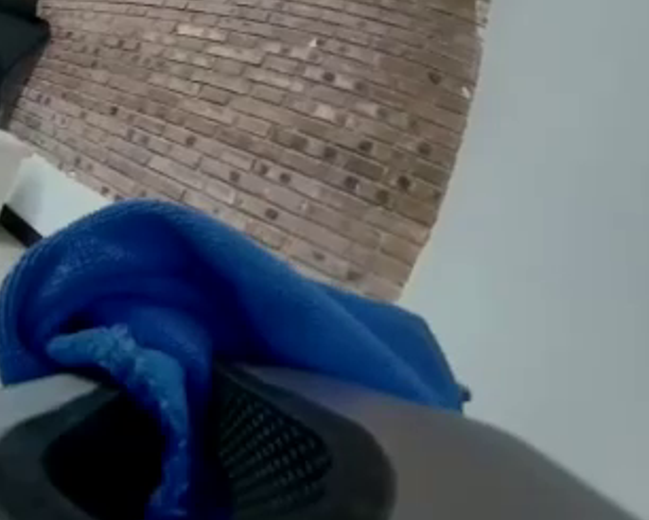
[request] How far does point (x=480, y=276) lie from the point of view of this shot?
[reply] 22.4 in
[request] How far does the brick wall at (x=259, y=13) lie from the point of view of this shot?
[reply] 36.2 in
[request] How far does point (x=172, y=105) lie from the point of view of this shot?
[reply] 36.8 in
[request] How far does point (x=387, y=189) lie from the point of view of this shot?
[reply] 37.2 in
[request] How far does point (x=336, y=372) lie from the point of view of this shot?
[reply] 4.3 in
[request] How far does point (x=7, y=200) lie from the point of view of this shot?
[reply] 35.5 in
